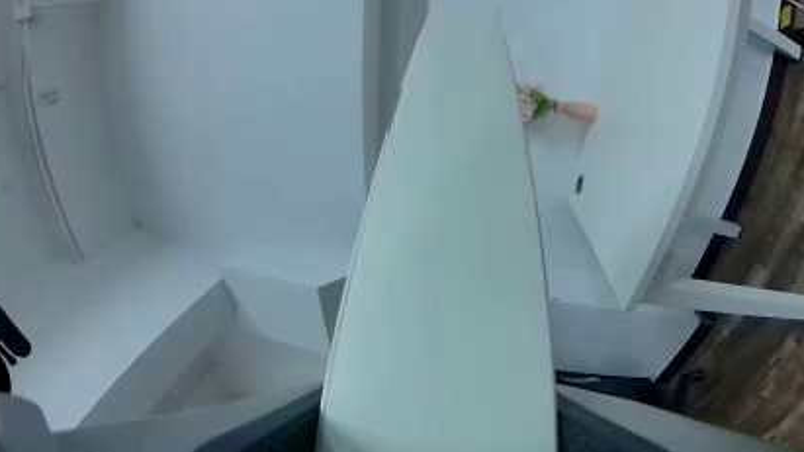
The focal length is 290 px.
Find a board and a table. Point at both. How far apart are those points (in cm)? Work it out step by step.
Board: at (441, 278), depth ~ 10.8 cm
Table: at (679, 102), depth ~ 40.6 cm
Offset in the image plane ~ 49.0 cm
Depth offset = 40.6 - 10.8 = 29.8 cm
Distance = sqrt(offset in the image plane**2 + depth offset**2) = sqrt(49.0**2 + 29.8**2) = 57.4 cm
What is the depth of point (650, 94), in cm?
50.9
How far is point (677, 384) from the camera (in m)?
1.105
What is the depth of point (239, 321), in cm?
131.4
